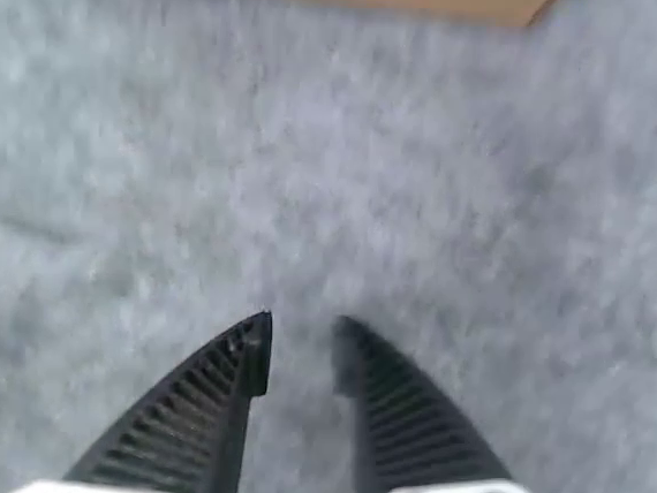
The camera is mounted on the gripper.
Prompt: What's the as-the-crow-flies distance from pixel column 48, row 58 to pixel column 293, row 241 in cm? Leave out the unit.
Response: 9.0

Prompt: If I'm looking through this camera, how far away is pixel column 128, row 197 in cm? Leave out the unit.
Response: 14.9

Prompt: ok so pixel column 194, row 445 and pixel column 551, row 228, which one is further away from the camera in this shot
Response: pixel column 551, row 228

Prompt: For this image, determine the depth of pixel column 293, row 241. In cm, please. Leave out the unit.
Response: 15.1

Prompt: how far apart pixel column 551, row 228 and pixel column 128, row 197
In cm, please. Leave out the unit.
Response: 12.7

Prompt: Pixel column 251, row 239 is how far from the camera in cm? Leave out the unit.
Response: 15.0

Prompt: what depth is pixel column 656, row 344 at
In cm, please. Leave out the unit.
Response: 15.7

